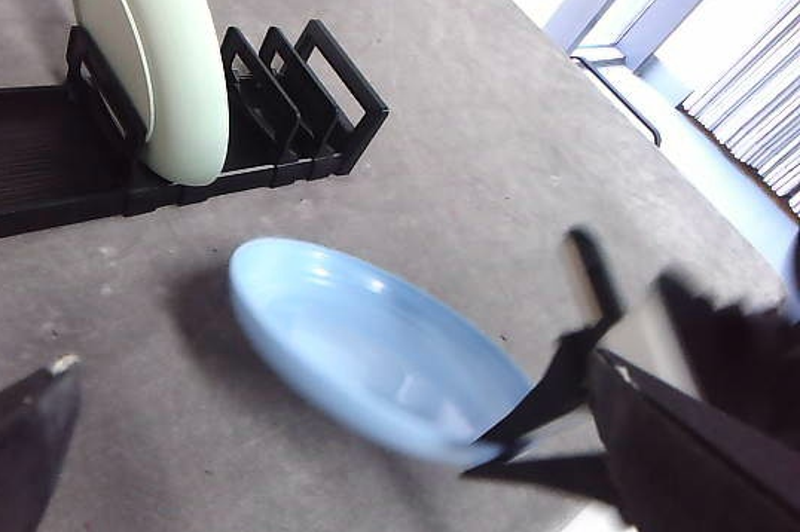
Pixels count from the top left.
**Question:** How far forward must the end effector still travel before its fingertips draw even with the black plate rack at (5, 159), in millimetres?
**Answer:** 331 mm

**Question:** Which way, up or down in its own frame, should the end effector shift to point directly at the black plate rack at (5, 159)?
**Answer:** down

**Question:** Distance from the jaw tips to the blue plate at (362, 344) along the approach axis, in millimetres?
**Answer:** 273 mm

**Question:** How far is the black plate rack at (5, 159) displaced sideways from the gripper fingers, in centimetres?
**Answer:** 22.1 cm left

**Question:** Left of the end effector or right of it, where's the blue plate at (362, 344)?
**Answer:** right

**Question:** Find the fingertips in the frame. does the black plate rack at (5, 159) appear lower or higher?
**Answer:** higher

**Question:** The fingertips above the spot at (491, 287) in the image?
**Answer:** no

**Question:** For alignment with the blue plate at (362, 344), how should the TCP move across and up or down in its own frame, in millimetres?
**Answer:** 16 mm right and 162 mm down

